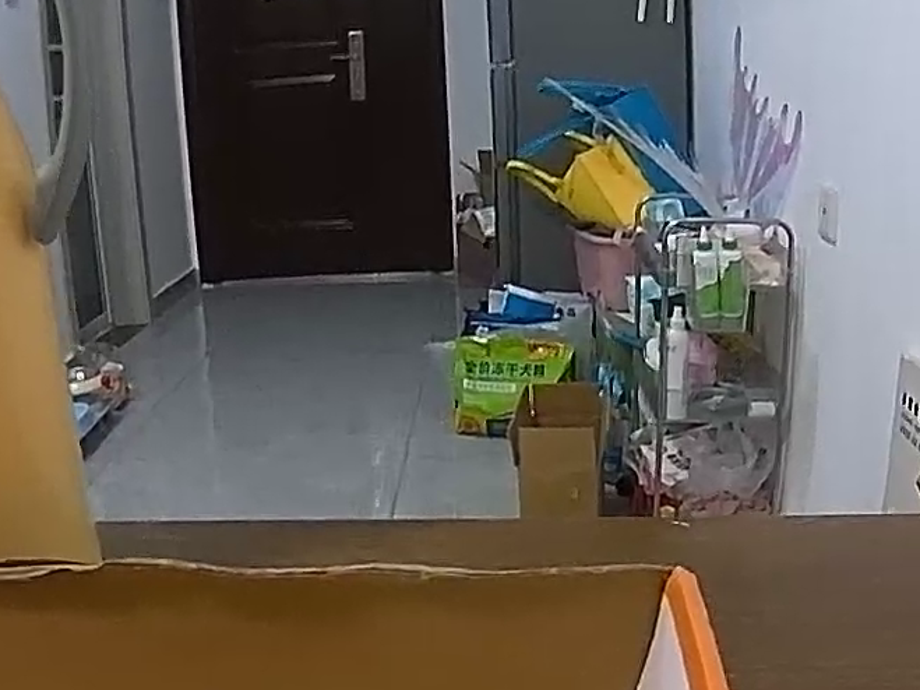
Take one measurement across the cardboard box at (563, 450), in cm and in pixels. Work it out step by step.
Actual size: about 18.0 cm
Endpoints: (511, 450), (602, 450)
Apparent size = 602 - 511 = 91 px
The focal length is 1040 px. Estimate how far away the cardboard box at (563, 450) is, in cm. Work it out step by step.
Distance from the camera = focal length * actual size / apparent size = 1040 * 18.0 / 91 = 205.7 cm
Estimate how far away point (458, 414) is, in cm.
275.2
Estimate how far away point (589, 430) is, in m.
2.019
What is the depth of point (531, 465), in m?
2.043
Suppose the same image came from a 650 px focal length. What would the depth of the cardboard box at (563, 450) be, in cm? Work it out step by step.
Distance from the camera = focal length * actual size / apparent size = 650 * 18.0 / 91 = 128.6 cm
